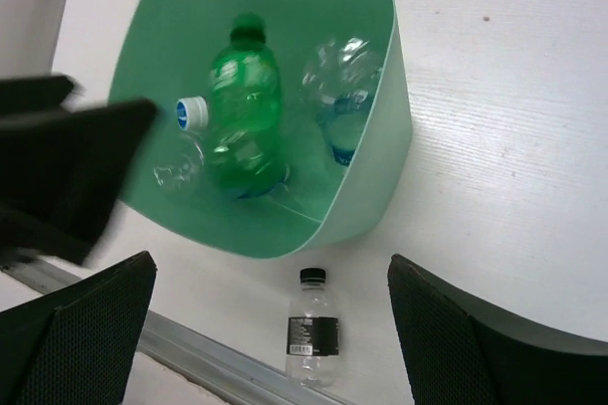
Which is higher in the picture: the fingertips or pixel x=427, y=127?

In the picture, pixel x=427, y=127 appears higher than the fingertips.

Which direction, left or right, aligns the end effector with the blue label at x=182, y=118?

Pretty sure it's left.

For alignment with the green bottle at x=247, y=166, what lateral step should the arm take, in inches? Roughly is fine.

About 1 inch left, I think.

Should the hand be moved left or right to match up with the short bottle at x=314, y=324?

It's right for the short bottle at x=314, y=324.

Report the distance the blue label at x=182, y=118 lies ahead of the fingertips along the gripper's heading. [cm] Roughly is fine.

20 centimetres or so.

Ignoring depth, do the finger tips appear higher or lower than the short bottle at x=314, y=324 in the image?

In the image, the finger tips appear higher than the short bottle at x=314, y=324.

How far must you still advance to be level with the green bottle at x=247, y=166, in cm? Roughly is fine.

15 centimetres along the approach axis.

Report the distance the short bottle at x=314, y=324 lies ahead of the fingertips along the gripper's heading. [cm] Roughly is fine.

11 centimetres along the approach axis.

